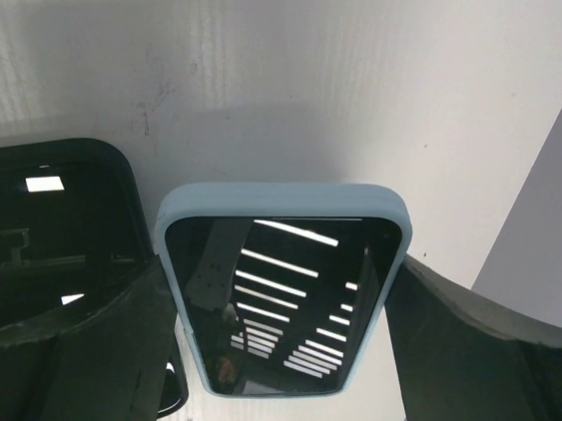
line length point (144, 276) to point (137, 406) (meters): 0.034
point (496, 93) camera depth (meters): 0.174
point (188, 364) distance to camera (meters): 0.199
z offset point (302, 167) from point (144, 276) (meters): 0.051
